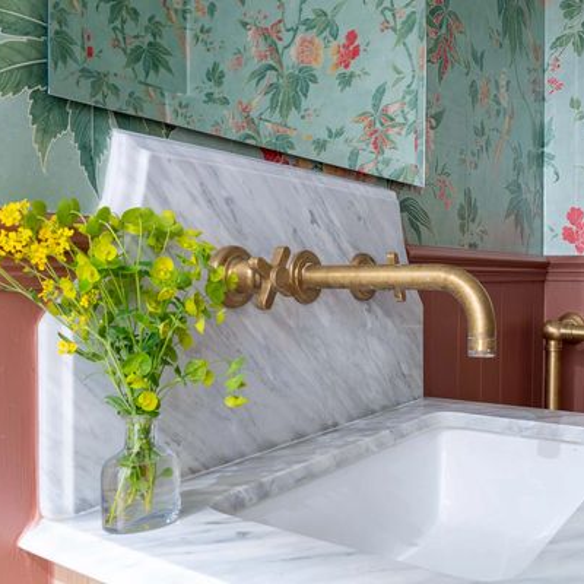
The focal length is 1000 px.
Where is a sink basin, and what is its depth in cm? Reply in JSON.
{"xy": [450, 498], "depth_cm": 111.1}
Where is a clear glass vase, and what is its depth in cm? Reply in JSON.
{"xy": [140, 482], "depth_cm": 77.3}
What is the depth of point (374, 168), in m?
1.259
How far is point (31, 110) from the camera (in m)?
0.838
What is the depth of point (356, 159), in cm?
122.8
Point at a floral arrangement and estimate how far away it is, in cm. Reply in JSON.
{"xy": [110, 304], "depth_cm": 78.1}
